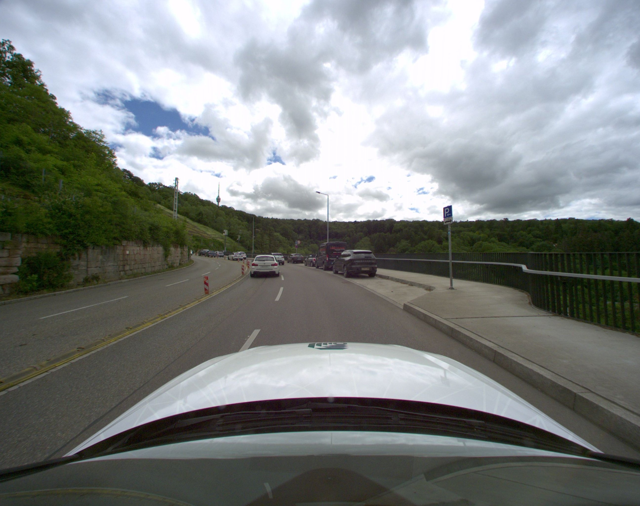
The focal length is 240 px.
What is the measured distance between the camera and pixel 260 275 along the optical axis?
15.1 m

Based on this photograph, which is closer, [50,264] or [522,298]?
[522,298]

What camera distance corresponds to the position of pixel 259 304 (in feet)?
23.9

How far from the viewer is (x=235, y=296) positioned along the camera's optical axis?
8.76m

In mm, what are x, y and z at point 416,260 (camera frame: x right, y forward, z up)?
(6092, 15877, -550)

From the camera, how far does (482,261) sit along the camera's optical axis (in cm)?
1051

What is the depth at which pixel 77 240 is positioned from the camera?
450 inches

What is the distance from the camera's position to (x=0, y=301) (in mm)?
7793

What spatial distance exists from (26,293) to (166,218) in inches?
581

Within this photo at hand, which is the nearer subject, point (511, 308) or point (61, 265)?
point (511, 308)

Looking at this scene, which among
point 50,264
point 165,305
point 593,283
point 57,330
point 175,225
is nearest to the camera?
point 593,283

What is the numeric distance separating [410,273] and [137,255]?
17680mm

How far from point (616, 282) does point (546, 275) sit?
127cm

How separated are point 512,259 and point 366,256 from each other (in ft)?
23.3

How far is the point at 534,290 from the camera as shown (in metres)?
5.79

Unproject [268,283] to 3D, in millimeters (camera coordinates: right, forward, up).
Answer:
(-2858, 12227, -1623)

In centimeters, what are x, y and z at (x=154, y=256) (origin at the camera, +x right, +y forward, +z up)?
(-1280, 1805, -40)

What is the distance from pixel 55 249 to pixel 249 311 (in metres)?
10.6

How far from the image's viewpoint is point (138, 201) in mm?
23487

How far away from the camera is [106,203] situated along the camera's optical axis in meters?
12.6

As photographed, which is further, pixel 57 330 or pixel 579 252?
pixel 57 330

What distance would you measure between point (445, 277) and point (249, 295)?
1013 cm

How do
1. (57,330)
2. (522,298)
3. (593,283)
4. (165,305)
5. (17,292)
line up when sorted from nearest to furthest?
(593,283) < (57,330) < (522,298) < (165,305) < (17,292)
